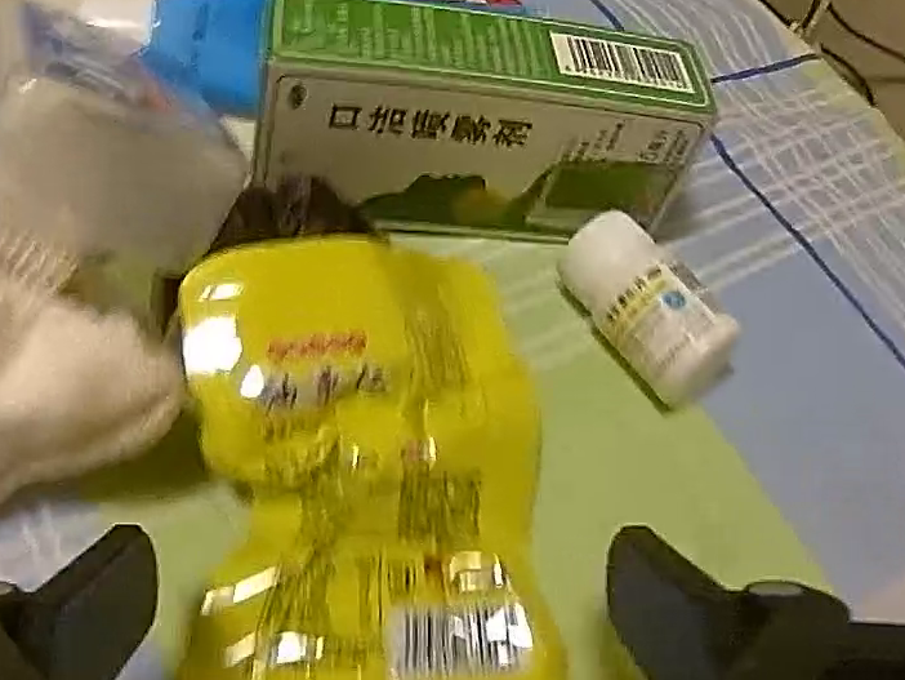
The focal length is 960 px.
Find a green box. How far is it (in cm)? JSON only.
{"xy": [485, 110], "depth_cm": 23.0}
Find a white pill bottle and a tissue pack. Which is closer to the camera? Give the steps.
White pill bottle: at (652, 302), depth ≈ 23.3 cm
Tissue pack: at (101, 124), depth ≈ 17.9 cm
Depths: 17.9 < 23.3
Closer: tissue pack
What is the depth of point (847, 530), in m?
0.228
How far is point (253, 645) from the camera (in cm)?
17.4
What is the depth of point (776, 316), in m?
0.269
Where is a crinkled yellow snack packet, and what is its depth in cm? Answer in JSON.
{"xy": [356, 470], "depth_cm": 18.7}
